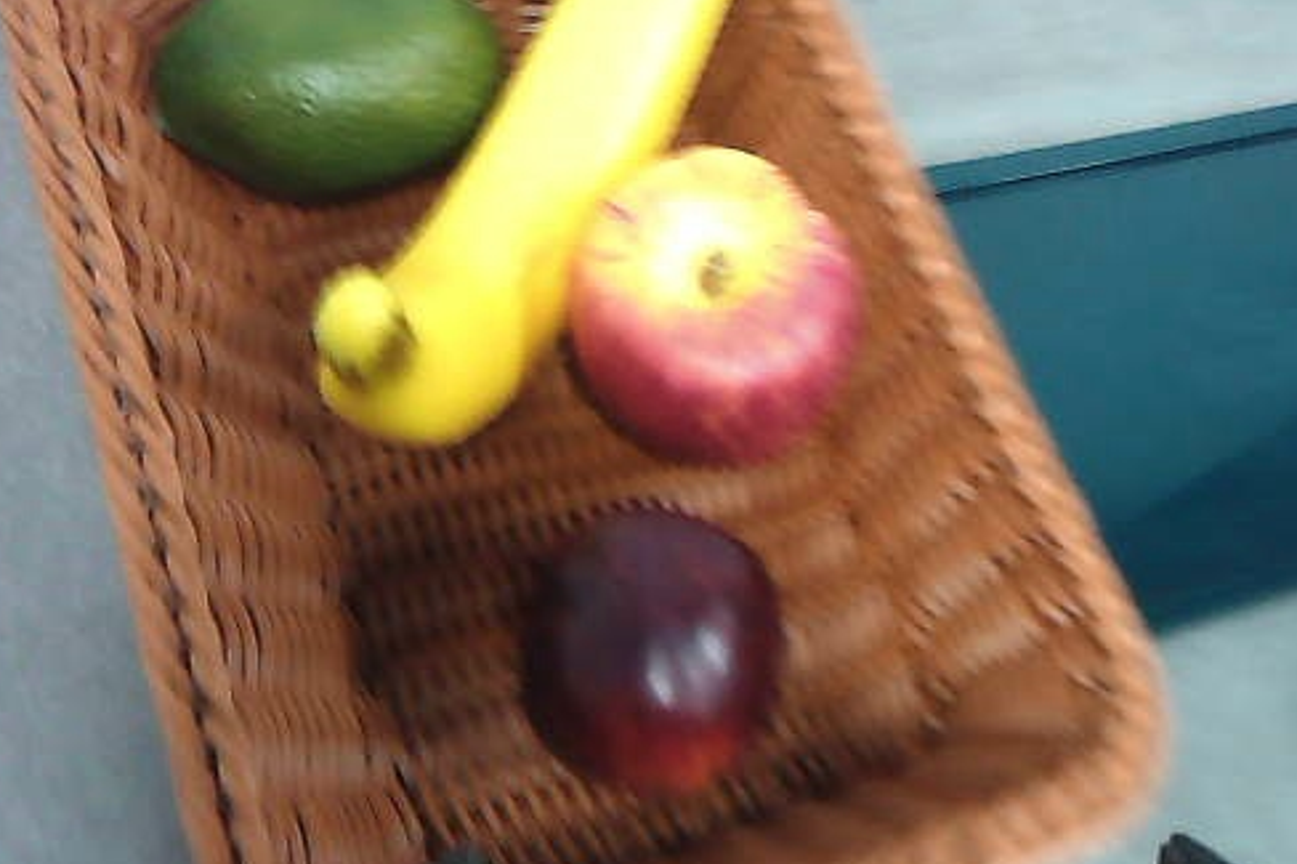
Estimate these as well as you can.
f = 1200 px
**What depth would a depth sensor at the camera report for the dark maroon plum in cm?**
I'd estimate 24.2 centimeters.

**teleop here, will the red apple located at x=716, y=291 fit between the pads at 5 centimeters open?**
no

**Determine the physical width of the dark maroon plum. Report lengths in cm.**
I'd say 5.3 centimeters.

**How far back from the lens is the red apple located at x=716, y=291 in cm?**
Roughly 27.5 centimeters.

